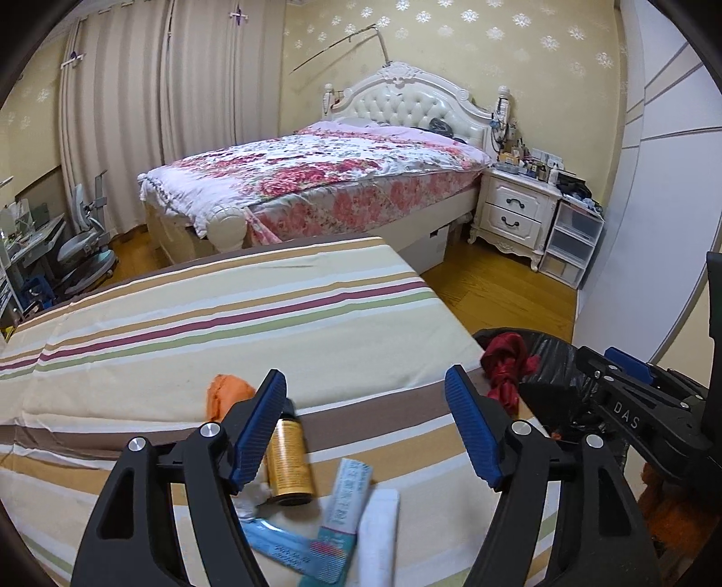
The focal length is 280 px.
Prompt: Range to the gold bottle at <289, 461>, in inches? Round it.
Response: 5 in.

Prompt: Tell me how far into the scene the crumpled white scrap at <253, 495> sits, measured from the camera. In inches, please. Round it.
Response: 4 in.

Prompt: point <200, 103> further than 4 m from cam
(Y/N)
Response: N.

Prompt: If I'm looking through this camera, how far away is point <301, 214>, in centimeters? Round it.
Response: 68 cm.

